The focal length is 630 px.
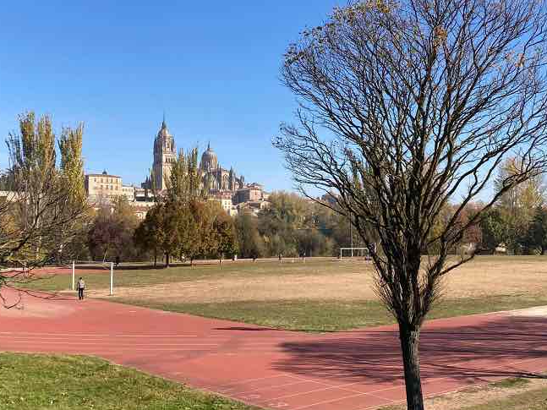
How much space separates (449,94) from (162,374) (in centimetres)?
1196

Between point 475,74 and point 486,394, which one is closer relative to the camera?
point 475,74

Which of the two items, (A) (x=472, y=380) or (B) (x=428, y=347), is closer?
(A) (x=472, y=380)

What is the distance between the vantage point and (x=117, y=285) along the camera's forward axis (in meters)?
48.7

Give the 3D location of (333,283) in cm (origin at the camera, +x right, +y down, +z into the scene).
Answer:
(486, 632, 5025)

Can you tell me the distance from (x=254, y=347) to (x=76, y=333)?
8.31m

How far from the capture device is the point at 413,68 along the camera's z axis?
9.40 meters

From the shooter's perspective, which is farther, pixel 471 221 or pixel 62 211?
pixel 62 211

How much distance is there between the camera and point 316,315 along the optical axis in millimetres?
29935

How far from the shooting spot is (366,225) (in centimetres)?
1025

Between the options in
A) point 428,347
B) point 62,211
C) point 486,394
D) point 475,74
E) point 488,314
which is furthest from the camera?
point 488,314

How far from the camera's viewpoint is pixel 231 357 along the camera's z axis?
19937mm

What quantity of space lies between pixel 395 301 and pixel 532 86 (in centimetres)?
389

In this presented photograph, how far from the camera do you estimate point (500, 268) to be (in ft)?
221

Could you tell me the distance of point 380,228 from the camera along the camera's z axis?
31.6 ft

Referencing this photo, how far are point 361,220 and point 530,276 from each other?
4996 cm

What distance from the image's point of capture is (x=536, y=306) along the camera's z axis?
110 feet

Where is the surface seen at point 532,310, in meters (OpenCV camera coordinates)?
(13.26, 5.41, 31.58)

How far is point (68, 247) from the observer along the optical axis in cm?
1495

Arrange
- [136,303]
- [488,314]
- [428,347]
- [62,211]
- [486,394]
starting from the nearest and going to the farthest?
[62,211]
[486,394]
[428,347]
[488,314]
[136,303]

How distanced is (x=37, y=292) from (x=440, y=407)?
33033 mm

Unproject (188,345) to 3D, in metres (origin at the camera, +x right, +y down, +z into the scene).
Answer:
(-2.99, 4.94, 22.21)

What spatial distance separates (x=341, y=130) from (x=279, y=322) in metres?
18.9
